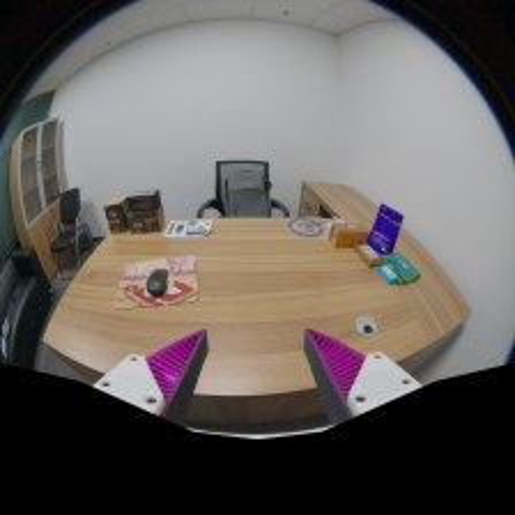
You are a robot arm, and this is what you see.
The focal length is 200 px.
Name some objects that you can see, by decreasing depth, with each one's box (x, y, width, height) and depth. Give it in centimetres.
wooden cabinet: [299, 182, 37, 36], 143.1 cm
black office chair: [198, 161, 92, 57], 140.8 cm
paper booklet: [163, 221, 49, 16], 80.2 cm
black brown box: [126, 205, 40, 30], 73.2 cm
black brown box: [329, 223, 41, 25], 72.0 cm
blue packet: [368, 205, 37, 50], 70.3 cm
black brown box: [103, 198, 26, 37], 69.7 cm
black brown box: [126, 189, 35, 25], 69.3 cm
green packet: [382, 253, 39, 30], 63.1 cm
blue packet: [377, 264, 21, 19], 58.4 cm
black computer mouse: [147, 269, 21, 28], 50.8 cm
mouse pad: [115, 255, 83, 53], 48.7 cm

